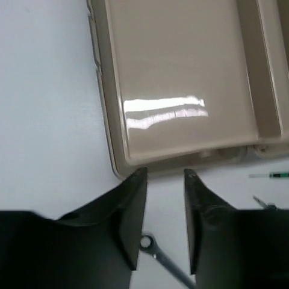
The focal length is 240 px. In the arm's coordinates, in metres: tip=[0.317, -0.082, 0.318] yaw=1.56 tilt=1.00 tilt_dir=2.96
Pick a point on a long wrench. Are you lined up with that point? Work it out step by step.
Long wrench: pixel (160, 256)
Going straight down, the gripper lands at: (130, 170)
Gap right in the picture ≈ 0.060 m
Gap up in the picture ≈ -0.164 m
Picture right, in the arm's axes = (cos(yaw), sin(yaw)) = (cos(1.56), sin(1.56)) = (0.011, 1.000)
Picture up, in the arm's axes = (-sin(yaw), cos(yaw)) = (-1.000, 0.011)
Move = gap right * picture right + gap up * picture up = 0.060 * (0.011, 1.000) + (-0.164) * (-1.000, 0.011) = (0.165, 0.058) m
Target = tip + move = (0.317, -0.082) + (0.165, 0.058) = (0.482, -0.024) m
Distance to move = sqrt(0.165^2 + 0.058^2) = 0.175 m
Lined up (within 0.02 m)? 0.175 >= 0.02, so no
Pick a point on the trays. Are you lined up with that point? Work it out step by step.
Trays: pixel (178, 78)
Going straight down, the gripper lands at: (130, 170)
Gap right in the picture ≈ 0.039 m
Gap up in the picture ≈ 0.107 m
Picture right, in the arm's axes = (cos(yaw), sin(yaw)) = (cos(1.56), sin(1.56)) = (0.011, 1.000)
Picture up, in the arm's axes = (-sin(yaw), cos(yaw)) = (-1.000, 0.011)
Move = gap right * picture right + gap up * picture up = 0.039 * (0.011, 1.000) + 0.107 * (-1.000, 0.011) = (-0.107, 0.040) m
Target = tip + move = (0.317, -0.082) + (-0.107, 0.040) = (0.210, -0.042) m
Distance to move = sqrt((-0.107)^2 + 0.040^2) = 0.114 m
Lined up (within 0.02 m)? 0.114 >= 0.02, so no
